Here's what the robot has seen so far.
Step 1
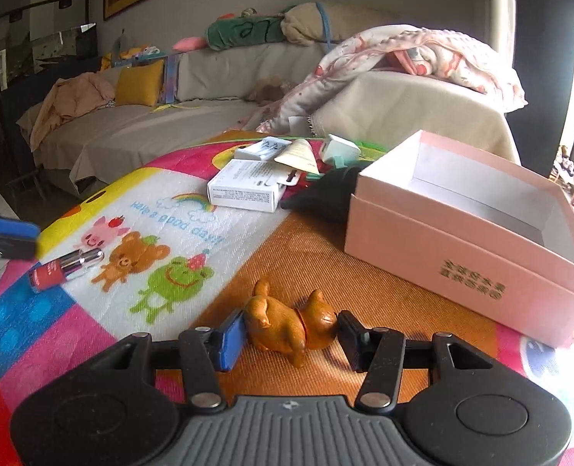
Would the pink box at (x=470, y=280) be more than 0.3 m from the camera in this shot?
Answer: No
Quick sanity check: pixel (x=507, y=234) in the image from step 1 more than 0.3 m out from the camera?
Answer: No
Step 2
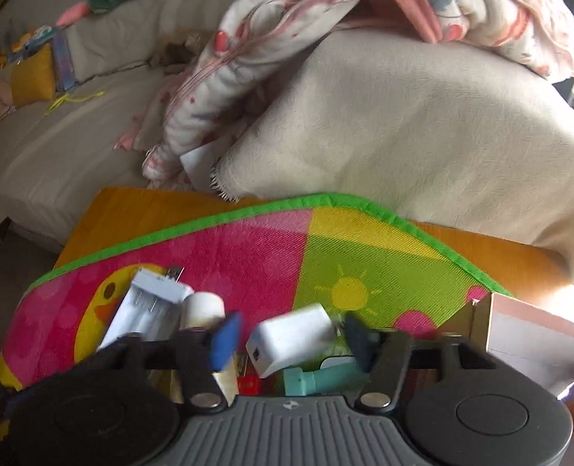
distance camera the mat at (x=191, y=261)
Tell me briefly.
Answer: Looks like 0.208 m.
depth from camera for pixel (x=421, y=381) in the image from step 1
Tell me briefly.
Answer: 0.133 m from the camera.
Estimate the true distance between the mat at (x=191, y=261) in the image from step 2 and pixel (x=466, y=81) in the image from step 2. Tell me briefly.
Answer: That's roughly 0.232 m.
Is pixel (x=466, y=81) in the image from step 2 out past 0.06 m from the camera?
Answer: Yes
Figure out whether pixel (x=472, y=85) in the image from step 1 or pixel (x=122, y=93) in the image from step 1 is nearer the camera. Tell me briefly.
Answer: It looks like pixel (x=472, y=85) in the image from step 1 is nearer.
